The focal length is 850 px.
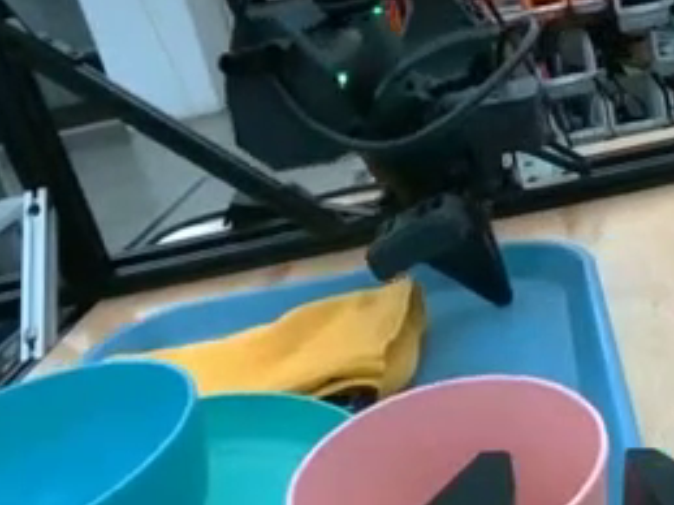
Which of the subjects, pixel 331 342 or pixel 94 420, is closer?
pixel 94 420

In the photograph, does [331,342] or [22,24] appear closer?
[331,342]

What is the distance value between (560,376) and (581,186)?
0.299 metres

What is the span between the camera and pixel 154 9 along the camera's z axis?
17.145 feet

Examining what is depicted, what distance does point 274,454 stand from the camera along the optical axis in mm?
415

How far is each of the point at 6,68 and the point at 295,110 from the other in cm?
38.7

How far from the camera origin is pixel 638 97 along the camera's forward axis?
2204mm

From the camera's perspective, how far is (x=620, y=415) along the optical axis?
34.9cm

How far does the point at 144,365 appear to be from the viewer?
381 mm

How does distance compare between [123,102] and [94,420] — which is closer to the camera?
[94,420]

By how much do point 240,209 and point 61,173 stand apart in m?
0.150

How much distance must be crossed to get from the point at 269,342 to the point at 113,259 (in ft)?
1.074

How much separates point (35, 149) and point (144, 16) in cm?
473.2

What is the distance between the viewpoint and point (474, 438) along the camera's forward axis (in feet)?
0.739

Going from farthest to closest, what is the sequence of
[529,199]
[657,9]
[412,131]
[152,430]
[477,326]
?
[657,9]
[529,199]
[477,326]
[412,131]
[152,430]

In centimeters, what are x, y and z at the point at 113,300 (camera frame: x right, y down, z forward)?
(-19.1, 4.5, 77.9)

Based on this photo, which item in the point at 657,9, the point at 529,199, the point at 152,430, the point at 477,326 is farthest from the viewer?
the point at 657,9

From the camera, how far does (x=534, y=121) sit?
0.450m

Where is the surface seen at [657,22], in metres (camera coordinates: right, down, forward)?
(0.794, -0.572, 2.034)

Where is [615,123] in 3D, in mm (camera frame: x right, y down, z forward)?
(758, -351, 2228)

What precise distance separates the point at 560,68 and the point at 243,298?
1.794 metres

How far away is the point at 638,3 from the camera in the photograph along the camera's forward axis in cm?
205.6

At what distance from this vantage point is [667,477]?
0.088 metres
